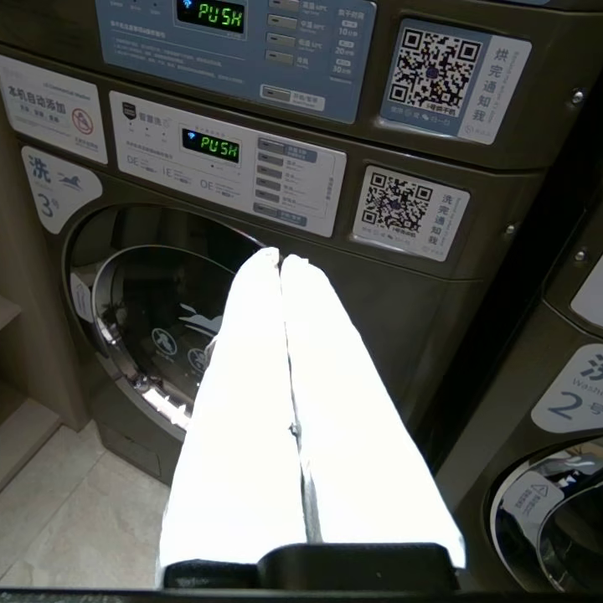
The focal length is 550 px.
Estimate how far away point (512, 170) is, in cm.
48.7
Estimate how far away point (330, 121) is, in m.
0.521
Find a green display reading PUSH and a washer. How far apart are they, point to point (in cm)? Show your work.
Green display reading PUSH: pixel (215, 147), depth ≈ 60.4 cm
Washer: pixel (602, 471), depth ≈ 63.3 cm
Gap across the image ≈ 58.3 cm
Depth gap = 63.3 - 60.4 = 2.9 cm
Distance = √(gap across the image² + depth gap²) = √(58.3² + 2.9²) = 58.4 cm
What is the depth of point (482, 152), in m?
0.479
